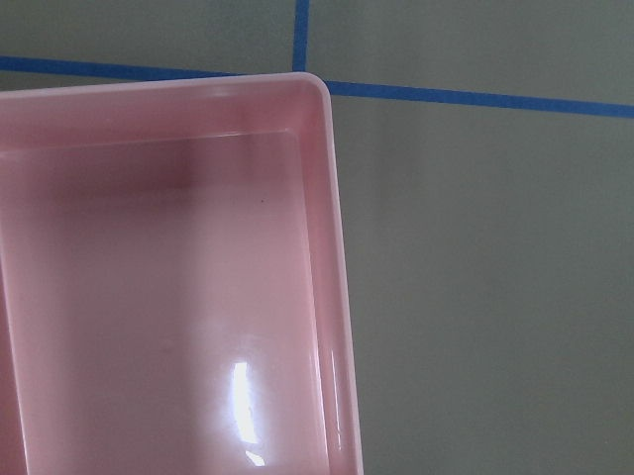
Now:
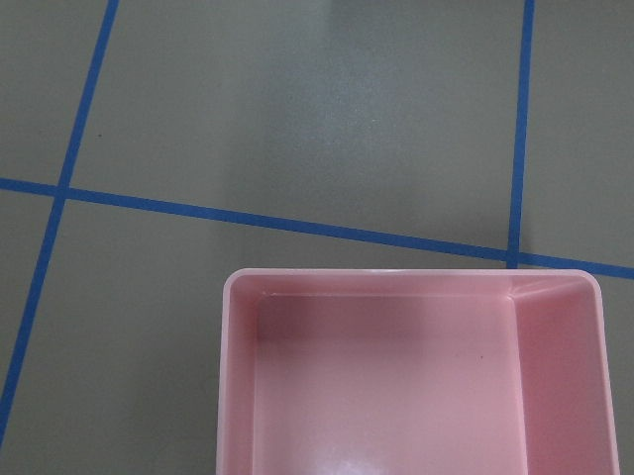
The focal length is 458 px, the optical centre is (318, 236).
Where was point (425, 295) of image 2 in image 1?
[191, 136]
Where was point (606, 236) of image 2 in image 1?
[406, 52]
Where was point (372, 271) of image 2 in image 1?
[40, 92]
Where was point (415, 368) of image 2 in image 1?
[184, 220]
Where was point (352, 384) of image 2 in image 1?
[112, 243]
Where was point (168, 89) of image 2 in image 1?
out of view
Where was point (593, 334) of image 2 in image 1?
[326, 152]
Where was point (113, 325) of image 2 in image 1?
out of view
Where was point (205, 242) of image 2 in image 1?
out of view
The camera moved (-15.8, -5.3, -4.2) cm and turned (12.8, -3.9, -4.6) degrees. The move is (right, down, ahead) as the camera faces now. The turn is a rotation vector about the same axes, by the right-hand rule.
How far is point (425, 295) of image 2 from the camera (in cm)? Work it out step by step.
Match in image 1: (191, 136)
Lens distortion: small
With the camera's turn undone = (191, 136) rotated by (-12.8, 3.9, 4.6) degrees = (231, 232)
Parallax in x = 231 - 425 = -194 px
Pixels from centre = 231 - 318 = -87 px
Depth = (focal length * move right - pixels from centre * move ahead) / parallax = (458 * (-15.8) - (-87) * (-4.2)) / (-194) = (-7236.4 - 365.4) / (-194) = -7601.8 / (-194) = 39.2 cm
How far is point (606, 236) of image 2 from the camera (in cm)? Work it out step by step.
Match in image 1: (406, 52)
Lens distortion: small
With the camera's turn undone = (406, 52) rotated by (-12.8, 3.9, 4.6) degrees = (443, 169)
Parallax in x = 443 - 606 = -163 px
Pixels from centre = 443 - 318 = 125 px
Depth = (focal length * move right - pixels from centre * move ahead) / parallax = (458 * (-15.8) - 125 * (-4.2)) / (-163) = (-7236.4 - (-525)) / (-163) = -6711.4 / (-163) = 41.2 cm
